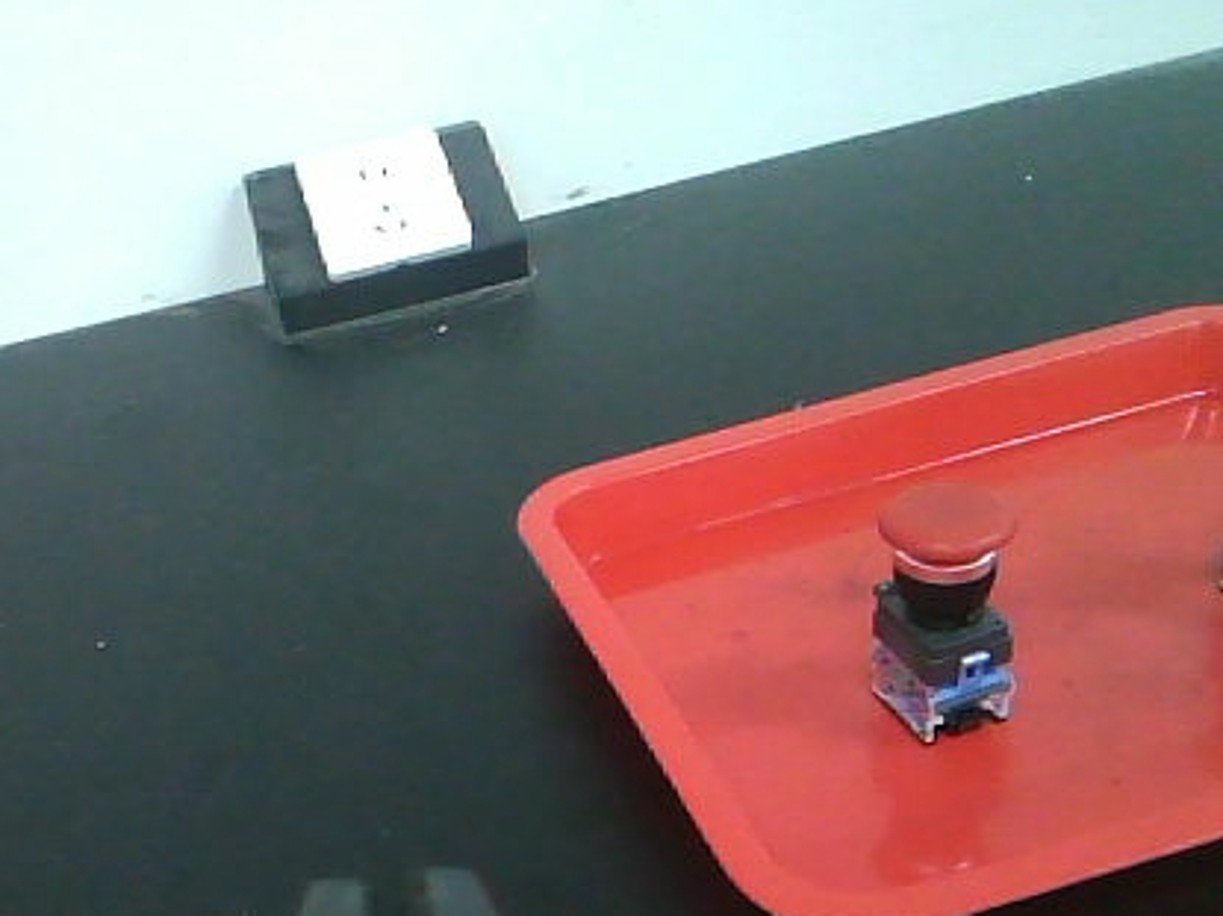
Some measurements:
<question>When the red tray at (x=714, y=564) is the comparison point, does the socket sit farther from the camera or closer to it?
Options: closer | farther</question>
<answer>farther</answer>
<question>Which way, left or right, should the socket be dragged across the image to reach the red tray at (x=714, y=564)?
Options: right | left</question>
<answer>right</answer>
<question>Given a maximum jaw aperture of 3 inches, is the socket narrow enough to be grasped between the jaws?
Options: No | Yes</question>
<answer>No</answer>
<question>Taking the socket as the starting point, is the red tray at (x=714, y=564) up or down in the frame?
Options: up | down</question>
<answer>down</answer>
